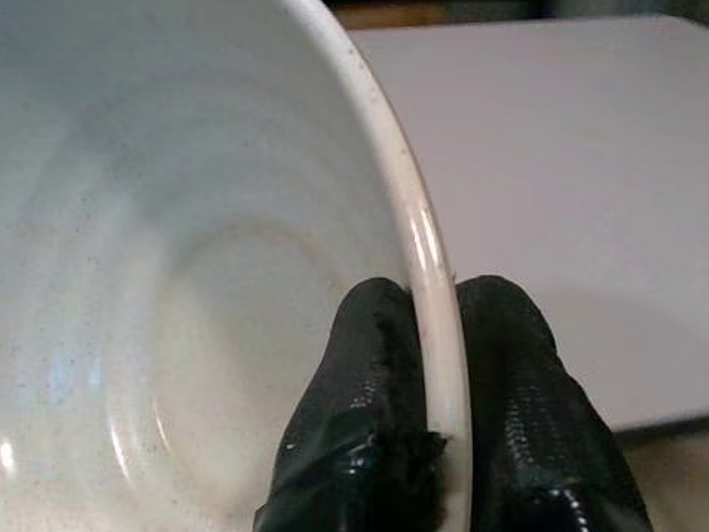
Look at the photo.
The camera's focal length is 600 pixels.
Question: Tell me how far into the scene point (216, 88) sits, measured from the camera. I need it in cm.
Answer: 11.9

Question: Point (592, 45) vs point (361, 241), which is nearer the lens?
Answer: point (361, 241)

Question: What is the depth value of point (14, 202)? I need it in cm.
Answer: 14.9

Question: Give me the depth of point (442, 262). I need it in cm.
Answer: 6.8

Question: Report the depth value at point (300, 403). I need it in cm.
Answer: 6.9

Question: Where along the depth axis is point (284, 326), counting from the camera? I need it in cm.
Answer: 12.5

